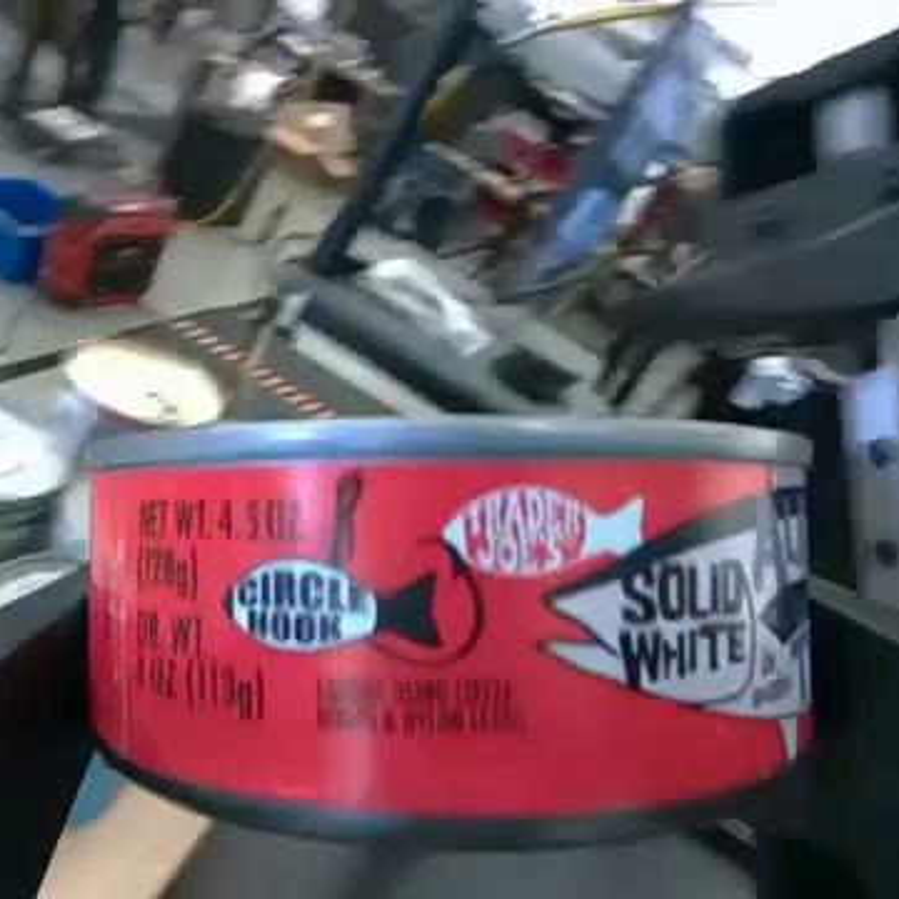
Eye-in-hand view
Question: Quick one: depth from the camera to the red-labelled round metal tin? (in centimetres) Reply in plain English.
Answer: From the lens, the red-labelled round metal tin is about 6.8 cm away.

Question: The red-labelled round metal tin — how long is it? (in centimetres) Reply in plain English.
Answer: A ruler laid along the red-labelled round metal tin would read about 7.3 cm.

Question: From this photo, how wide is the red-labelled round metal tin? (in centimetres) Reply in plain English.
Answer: To grasp the red-labelled round metal tin, the gripper must open about 3.5 cm.

